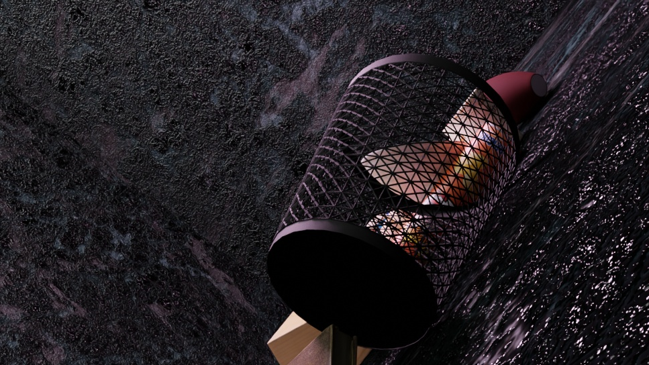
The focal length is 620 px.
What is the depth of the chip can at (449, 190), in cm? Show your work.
Opposite edges: (493, 123), (408, 253)
Physical size parallel to the image plane ≈ 20.7 cm
Apparent size = √((493 - 408)² + (253 - 123)²) = 155 px
Distance from the camera = focal length · physical size / apparent size = 620 · 20.7 / 155 = 82.8 cm
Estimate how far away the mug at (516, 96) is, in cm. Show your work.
Opposite edges: (499, 74), (530, 118)
Physical size parallel to the image plane ≈ 8.5 cm
Apparent size = √((530 - 499)² + (118 - 74)²) = 54 px
Distance from the camera = focal length · physical size / apparent size = 620 · 8.5 / 54 = 97.6 cm
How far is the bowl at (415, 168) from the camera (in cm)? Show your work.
Opposite edges: (360, 159), (455, 158)
Physical size parallel to the image plane ≈ 13.7 cm
Apparent size = √((455 - 360)² + (159 - 158)²) = 95 px
Distance from the camera = focal length · physical size / apparent size = 620 · 13.7 / 95 = 89.4 cm
